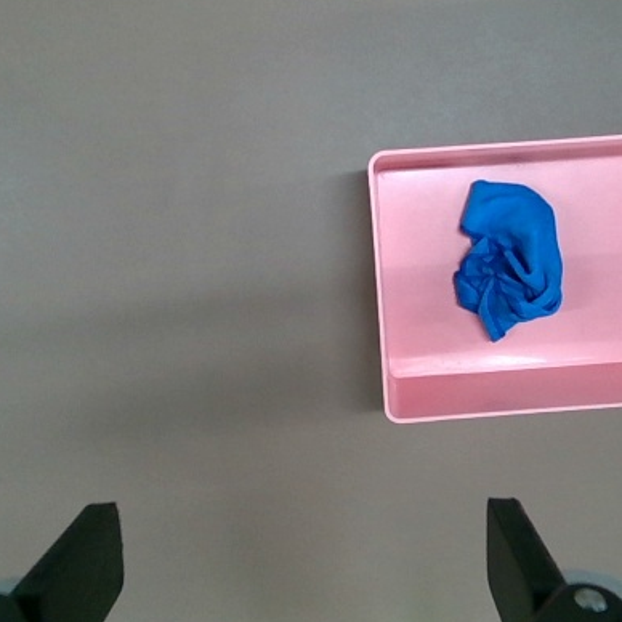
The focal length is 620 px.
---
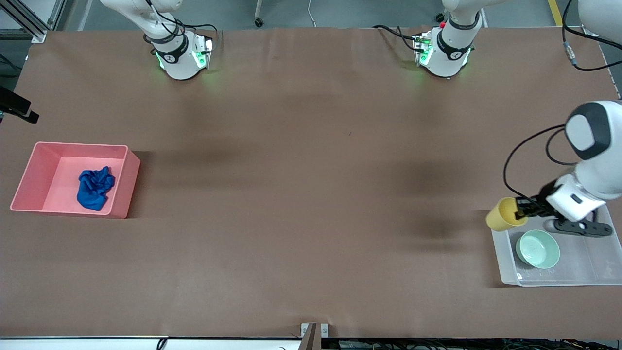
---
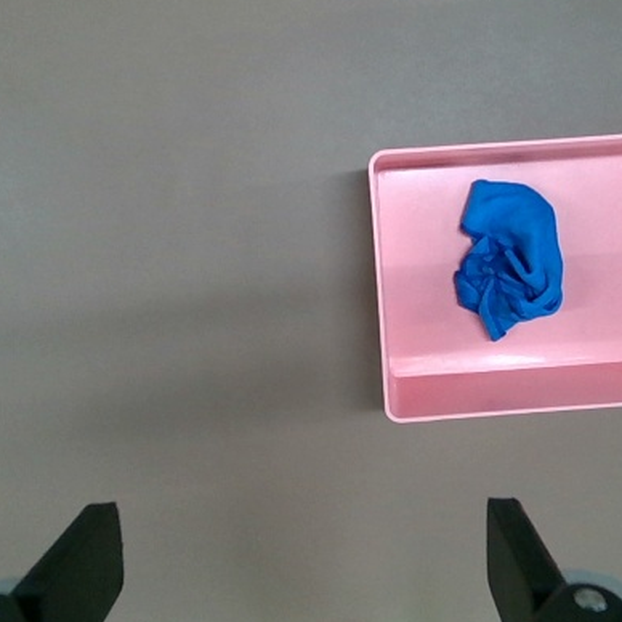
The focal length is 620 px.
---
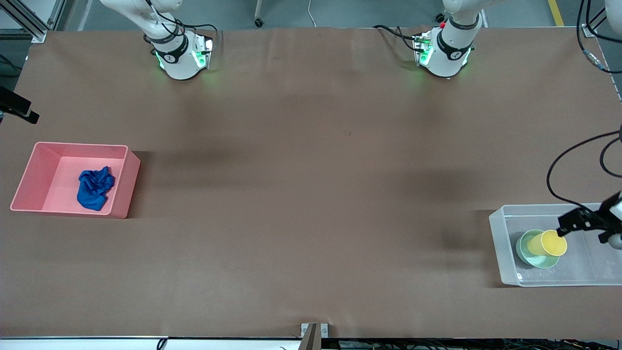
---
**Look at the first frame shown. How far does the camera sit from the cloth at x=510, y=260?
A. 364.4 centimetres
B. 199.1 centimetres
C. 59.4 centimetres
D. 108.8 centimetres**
C

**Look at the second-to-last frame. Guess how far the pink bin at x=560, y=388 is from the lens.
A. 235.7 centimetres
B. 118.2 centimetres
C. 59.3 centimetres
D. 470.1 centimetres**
C

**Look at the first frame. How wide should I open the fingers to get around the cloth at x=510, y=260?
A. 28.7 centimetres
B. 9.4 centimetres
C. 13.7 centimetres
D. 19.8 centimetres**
B

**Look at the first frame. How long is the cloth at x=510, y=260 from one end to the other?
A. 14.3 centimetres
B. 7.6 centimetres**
A

